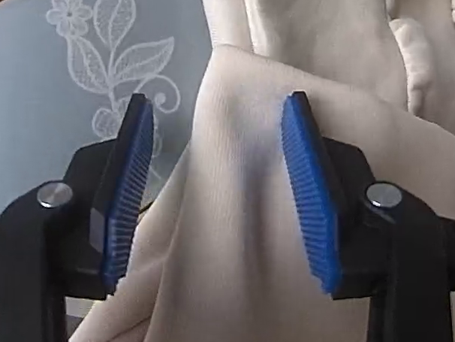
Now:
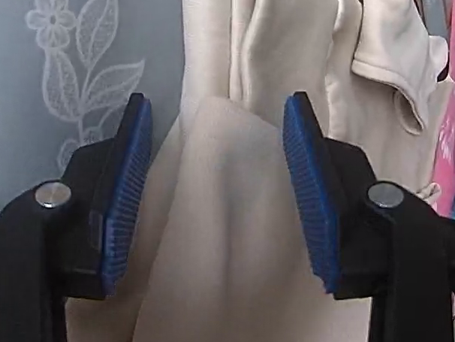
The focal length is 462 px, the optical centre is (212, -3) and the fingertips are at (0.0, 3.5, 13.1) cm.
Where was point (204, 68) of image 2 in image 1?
[223, 29]
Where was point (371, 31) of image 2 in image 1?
out of view
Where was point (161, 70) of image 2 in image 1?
[191, 43]
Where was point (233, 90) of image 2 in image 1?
[255, 44]
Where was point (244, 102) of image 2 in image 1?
[266, 54]
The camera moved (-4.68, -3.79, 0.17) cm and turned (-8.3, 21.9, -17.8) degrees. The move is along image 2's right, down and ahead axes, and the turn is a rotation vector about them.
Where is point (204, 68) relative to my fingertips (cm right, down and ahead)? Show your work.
Same point in image 1: (223, 29)
Lens distortion: small
Without the rotation = (223, 29) rotated by (8.3, -21.9, 17.8) degrees = (41, -65)
Parallax in x = 41 - 204 = -163 px
Pixels from centre = 41 - 212 = -171 px
Depth = (focal length * move right - pixels from centre * move ahead) / parallax = (462 * (-4.68) - (-171) * 0.17) / (-163) = (-2162.16 - (-29.07)) / (-163) = -2133.09 / (-163) = 13.1 cm
Right of the camera = (x - centre x) * depth / focal length = (204 - 212) * 13.1 / 462 = -0.2 cm
Down from the camera = (y - centre y) * depth / focal length = (68 - (-3)) * 13.1 / 462 = 2.0 cm
From the fingertips = (right, down, depth) - fingertips = (-0.2, 2.0, 13.1) - (0.0, 3.5, 13.1) = (-0.2, -1.5, 0.0) cm
Between the fingers? maybe
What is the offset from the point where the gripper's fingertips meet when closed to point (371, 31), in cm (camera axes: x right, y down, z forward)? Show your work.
Same point in image 1: out of view, so can't triangulate
Depth ≈ 24.1 cm
Right of the camera ≈ 8.7 cm
Down from the camera ≈ 1.9 cm
From the fingertips = (right, down, depth) - fingertips = (8.7, 1.9, 24.1) - (0.0, 3.5, 13.1) = (8.7, -1.6, 11.0) cm
Between the fingers? no
